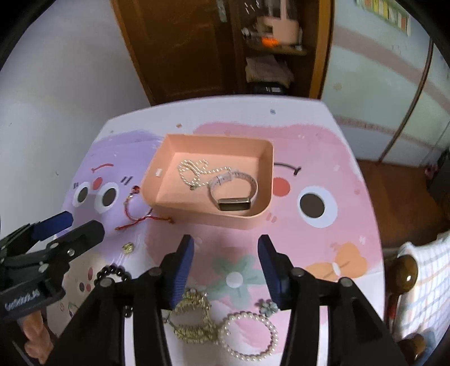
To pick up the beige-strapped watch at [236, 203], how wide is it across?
approximately 7 centimetres

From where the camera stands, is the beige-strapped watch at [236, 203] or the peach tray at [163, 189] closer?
the beige-strapped watch

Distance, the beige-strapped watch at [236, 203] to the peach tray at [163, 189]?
approximately 13 centimetres

